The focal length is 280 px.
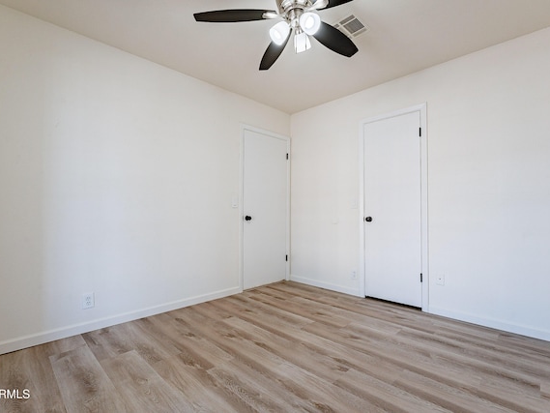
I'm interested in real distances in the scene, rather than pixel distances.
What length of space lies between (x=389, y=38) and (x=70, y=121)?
2.86 metres

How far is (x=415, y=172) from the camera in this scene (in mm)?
3082

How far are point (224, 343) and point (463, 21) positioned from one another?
3.22 meters

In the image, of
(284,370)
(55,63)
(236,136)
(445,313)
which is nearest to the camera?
(284,370)

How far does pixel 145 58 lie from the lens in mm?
2793

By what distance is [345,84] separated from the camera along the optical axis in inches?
132

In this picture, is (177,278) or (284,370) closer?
(284,370)

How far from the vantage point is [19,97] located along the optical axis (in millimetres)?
2121

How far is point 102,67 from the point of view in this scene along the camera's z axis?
2537 millimetres

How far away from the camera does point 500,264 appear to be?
255 cm

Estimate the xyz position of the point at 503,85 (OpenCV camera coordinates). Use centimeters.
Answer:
(207, -110, 257)

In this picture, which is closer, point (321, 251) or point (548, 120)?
point (548, 120)

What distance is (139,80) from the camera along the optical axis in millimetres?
2765

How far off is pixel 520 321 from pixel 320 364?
188 cm

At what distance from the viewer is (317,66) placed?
2910 mm

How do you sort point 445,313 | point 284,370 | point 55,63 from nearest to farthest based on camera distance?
1. point 284,370
2. point 55,63
3. point 445,313

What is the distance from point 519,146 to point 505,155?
0.12 meters

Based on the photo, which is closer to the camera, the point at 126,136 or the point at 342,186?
the point at 126,136

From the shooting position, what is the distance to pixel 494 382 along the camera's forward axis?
1754mm

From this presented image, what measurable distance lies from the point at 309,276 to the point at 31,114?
3.54 metres

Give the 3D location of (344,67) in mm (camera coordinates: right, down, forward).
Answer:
(731, -1465, 2939)

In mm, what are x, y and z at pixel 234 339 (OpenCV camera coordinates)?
(-337, 1101, 2284)

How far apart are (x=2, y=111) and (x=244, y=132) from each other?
235 centimetres
